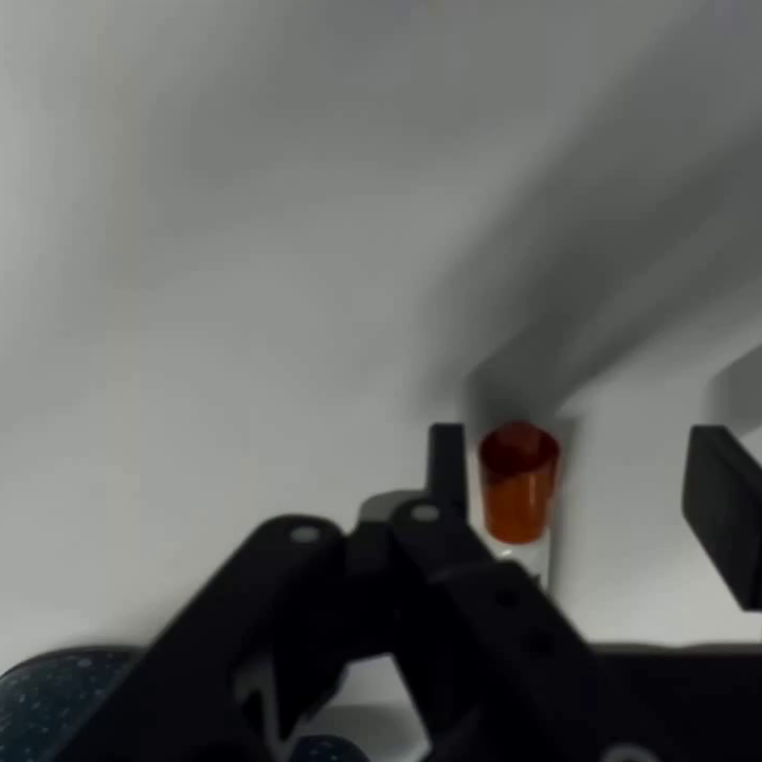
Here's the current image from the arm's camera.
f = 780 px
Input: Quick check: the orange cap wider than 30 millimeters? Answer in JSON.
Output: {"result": false}
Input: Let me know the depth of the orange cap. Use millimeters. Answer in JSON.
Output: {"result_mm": 176}
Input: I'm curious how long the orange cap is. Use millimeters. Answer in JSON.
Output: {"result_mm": 30}
